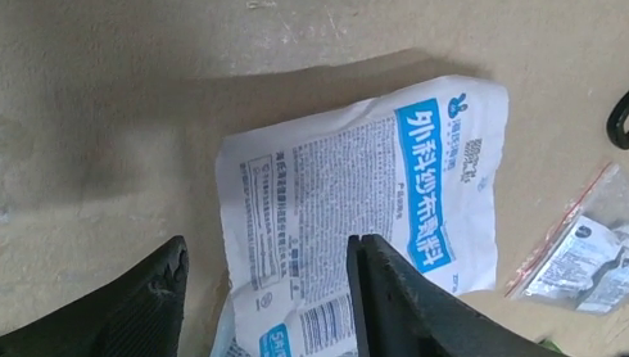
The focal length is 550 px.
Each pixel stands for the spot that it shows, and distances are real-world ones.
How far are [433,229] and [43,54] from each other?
0.459 feet

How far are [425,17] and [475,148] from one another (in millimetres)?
51

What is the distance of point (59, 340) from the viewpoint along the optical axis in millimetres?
78

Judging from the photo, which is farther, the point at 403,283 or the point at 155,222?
the point at 155,222

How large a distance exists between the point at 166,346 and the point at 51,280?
0.229ft

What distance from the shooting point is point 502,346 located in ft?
0.261

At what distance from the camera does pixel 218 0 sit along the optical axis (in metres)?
0.141

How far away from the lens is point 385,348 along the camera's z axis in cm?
10.9

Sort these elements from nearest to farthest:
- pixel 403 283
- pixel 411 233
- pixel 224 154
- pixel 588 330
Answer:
pixel 403 283
pixel 224 154
pixel 411 233
pixel 588 330

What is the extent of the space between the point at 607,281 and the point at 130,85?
1.002ft

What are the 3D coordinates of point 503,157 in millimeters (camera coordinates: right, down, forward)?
(81, -9, 237)

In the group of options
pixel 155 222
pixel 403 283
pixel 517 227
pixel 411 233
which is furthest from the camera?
pixel 517 227

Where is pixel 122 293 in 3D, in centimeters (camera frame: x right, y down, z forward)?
(-3.5, 2.1, 10.1)

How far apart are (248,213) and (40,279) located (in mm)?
66

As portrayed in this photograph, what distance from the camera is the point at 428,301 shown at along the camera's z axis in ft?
0.328

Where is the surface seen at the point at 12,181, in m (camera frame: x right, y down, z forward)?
(-0.079, 0.001, 0.142)

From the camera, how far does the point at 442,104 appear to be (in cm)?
17.8

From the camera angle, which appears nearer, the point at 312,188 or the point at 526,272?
the point at 312,188

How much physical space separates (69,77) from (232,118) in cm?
4.7

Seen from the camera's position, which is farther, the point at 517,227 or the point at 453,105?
the point at 517,227

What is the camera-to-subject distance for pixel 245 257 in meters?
0.162

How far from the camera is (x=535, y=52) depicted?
21.0 cm

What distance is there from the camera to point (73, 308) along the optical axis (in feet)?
0.310
